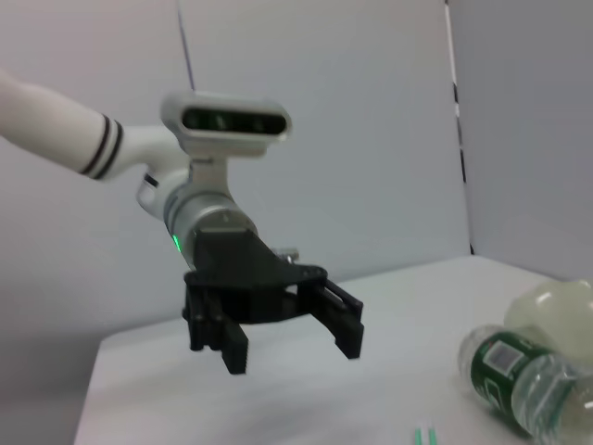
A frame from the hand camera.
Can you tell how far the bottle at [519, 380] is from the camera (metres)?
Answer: ~0.400 m
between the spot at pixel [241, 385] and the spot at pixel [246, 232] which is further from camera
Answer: the spot at pixel [241, 385]
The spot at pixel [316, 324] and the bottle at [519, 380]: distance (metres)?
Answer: ~0.337 m
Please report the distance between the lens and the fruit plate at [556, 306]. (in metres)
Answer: ~0.553 m
